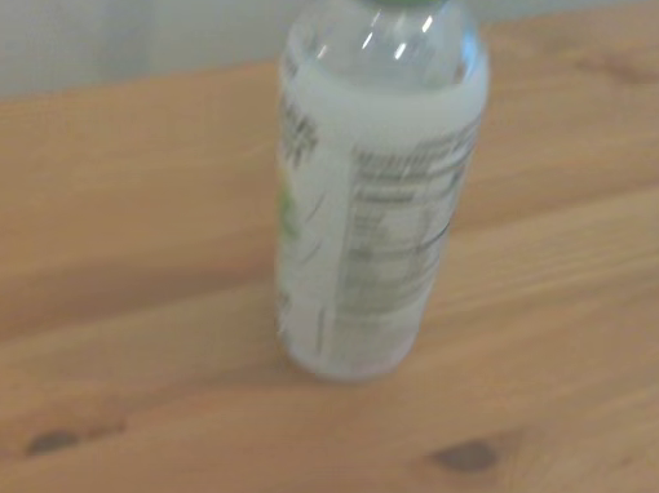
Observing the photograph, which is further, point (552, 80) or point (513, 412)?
point (552, 80)

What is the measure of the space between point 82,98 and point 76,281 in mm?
123

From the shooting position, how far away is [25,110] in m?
0.415

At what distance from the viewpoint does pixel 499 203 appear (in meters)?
0.394

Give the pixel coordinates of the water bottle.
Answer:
[374,205]

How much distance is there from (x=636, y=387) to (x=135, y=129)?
0.267 metres

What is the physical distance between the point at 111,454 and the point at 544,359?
0.183 m

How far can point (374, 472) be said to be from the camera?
0.306 m

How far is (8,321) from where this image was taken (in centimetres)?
33.1

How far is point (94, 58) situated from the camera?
2.117 ft

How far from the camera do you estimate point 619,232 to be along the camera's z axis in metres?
0.387

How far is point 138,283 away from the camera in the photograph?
0.349 meters

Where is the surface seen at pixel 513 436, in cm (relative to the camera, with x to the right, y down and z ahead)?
(7.5, 7.8, 32.3)

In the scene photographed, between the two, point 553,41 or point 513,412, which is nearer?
point 513,412

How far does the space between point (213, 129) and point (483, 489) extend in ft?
0.727

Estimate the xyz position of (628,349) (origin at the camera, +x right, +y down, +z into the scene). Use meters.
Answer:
(0.130, 0.045, 0.350)

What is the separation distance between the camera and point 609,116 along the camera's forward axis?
443 millimetres
